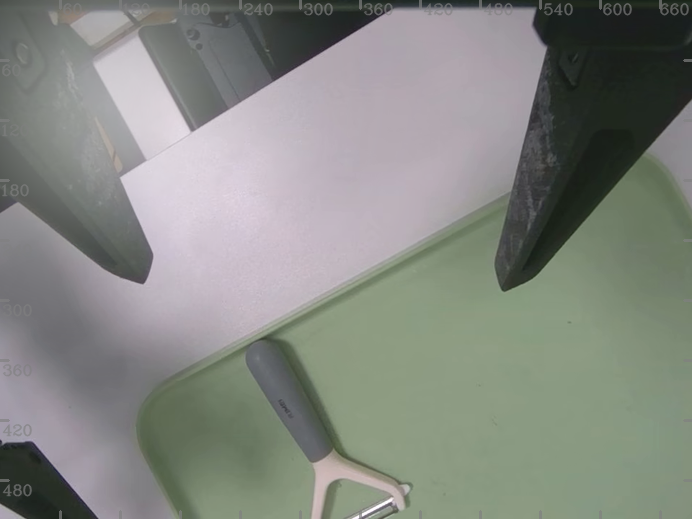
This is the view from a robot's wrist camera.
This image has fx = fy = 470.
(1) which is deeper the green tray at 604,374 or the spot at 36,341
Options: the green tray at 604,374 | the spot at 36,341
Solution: the spot at 36,341
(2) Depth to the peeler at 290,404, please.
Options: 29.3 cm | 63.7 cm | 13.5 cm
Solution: 29.3 cm
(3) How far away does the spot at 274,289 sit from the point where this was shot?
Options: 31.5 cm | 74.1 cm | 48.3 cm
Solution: 31.5 cm
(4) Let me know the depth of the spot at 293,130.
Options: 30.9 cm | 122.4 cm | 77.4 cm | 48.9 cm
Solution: 30.9 cm
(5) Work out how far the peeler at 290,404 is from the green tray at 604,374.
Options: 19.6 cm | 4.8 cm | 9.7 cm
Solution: 19.6 cm
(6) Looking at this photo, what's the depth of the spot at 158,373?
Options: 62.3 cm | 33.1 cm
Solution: 33.1 cm
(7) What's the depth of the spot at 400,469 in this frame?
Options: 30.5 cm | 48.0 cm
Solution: 30.5 cm
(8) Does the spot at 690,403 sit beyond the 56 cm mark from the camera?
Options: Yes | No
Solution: No
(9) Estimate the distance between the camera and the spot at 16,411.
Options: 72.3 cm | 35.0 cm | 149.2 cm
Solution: 35.0 cm
